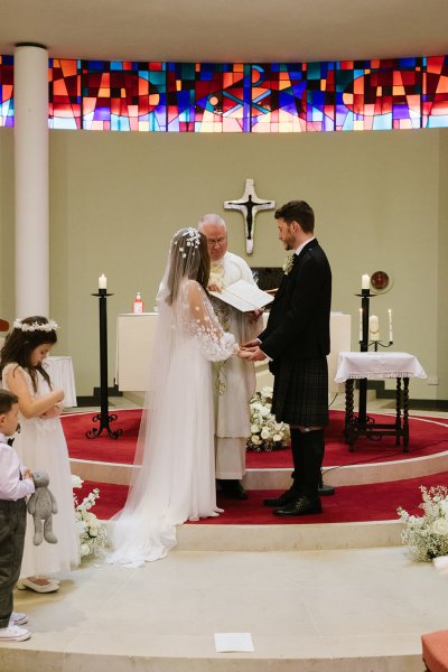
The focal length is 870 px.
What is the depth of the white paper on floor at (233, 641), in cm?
369.0
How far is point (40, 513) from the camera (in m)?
3.812
